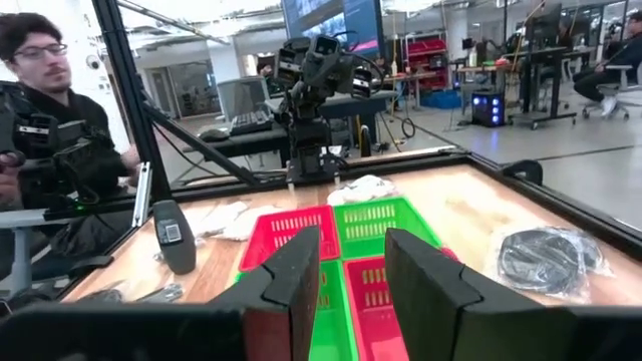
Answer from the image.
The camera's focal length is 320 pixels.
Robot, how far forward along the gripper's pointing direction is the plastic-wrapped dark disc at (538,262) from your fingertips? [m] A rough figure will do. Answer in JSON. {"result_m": 0.21}
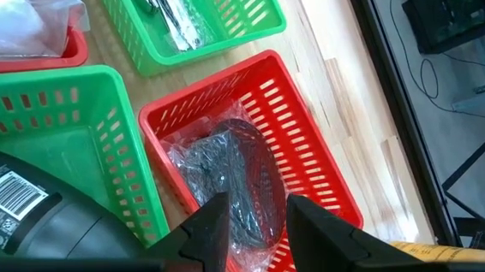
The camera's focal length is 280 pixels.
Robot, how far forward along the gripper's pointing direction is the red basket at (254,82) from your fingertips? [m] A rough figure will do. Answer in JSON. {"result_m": 0.12}
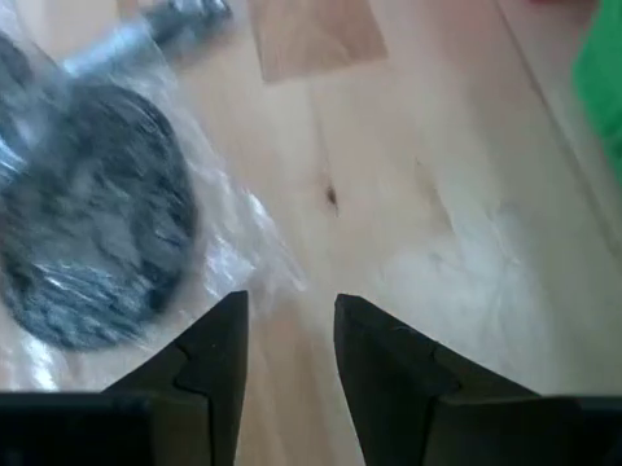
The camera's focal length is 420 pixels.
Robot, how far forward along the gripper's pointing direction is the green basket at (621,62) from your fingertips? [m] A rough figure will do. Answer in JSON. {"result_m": 0.03}
